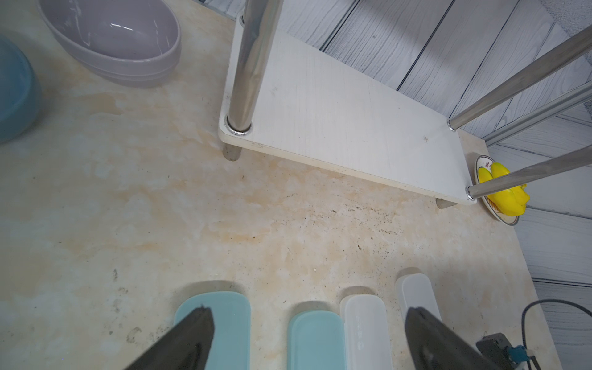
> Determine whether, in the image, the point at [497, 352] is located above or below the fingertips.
Below
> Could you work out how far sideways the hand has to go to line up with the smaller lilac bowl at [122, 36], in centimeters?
Left by 21.8 centimeters
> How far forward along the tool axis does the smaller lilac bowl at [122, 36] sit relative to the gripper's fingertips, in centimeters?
24.1 centimeters
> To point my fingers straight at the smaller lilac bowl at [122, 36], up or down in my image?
Up
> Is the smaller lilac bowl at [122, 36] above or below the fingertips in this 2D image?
Above
